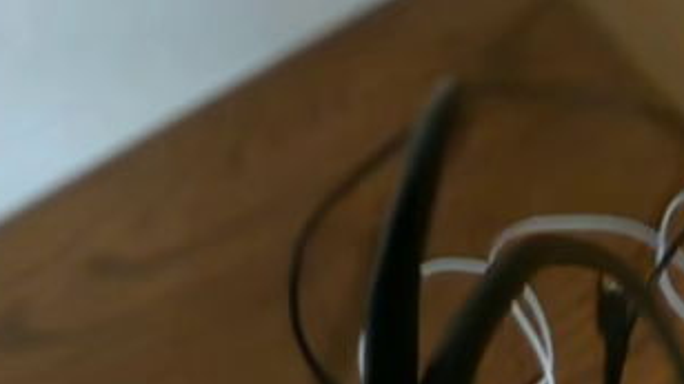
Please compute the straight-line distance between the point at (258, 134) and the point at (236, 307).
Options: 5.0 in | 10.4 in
5.0 in

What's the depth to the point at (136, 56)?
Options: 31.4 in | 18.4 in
18.4 in

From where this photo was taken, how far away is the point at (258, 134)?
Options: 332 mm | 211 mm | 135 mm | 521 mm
521 mm

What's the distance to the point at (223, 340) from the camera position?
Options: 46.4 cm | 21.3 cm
46.4 cm

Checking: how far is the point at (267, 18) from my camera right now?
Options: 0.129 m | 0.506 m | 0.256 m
0.506 m

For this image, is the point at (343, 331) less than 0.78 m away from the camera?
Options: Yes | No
Yes

